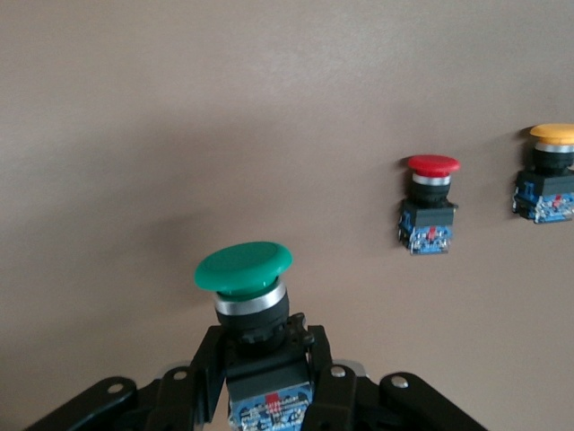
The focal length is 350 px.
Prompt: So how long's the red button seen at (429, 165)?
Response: 0.036 metres

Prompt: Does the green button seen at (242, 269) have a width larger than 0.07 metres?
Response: no

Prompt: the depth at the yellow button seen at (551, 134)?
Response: 0.265 metres

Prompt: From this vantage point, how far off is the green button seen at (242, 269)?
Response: 0.127 metres

